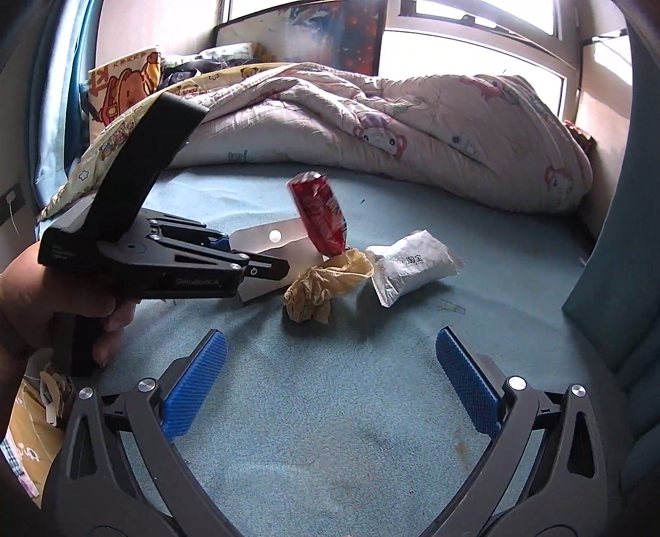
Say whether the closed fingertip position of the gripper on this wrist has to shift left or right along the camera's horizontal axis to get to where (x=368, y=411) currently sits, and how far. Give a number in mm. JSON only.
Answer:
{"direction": "right", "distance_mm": 22}

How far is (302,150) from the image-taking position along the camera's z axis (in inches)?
17.81

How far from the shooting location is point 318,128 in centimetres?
43.2

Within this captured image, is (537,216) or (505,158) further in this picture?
(537,216)

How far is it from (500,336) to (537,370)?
0.166 feet

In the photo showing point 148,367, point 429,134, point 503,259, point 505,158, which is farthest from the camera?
point 429,134

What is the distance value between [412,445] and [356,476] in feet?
0.13

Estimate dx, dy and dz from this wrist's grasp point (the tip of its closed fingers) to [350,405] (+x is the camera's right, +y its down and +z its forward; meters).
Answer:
(0.011, 0.054, 0.013)

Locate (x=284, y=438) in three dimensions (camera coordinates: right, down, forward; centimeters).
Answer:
(-2.8, 10.4, 12.2)

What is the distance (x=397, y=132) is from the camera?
398mm

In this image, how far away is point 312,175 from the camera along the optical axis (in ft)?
0.60

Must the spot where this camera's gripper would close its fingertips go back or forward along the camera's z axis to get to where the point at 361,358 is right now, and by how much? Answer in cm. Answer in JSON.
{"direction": "forward", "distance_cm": 4.1}

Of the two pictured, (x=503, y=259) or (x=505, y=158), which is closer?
(x=503, y=259)

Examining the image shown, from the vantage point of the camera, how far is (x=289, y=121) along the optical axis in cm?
42.9

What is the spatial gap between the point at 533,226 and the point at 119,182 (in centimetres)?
55.7

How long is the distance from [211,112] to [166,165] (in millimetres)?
467

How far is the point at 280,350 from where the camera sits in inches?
6.76

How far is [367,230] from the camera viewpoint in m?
0.31

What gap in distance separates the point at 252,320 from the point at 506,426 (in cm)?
18.2

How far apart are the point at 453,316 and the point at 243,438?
189mm

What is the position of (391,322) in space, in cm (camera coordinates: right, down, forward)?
(4.9, 4.9, 19.7)

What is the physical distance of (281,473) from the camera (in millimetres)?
104

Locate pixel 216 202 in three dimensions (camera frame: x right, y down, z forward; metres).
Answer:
(-0.174, -0.089, 0.353)

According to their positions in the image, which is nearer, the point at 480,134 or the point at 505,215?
the point at 480,134

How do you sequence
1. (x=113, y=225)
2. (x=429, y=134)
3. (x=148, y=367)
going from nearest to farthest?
(x=113, y=225), (x=148, y=367), (x=429, y=134)

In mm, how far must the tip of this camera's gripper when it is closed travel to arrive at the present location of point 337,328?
63

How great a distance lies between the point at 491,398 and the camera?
0.06 meters
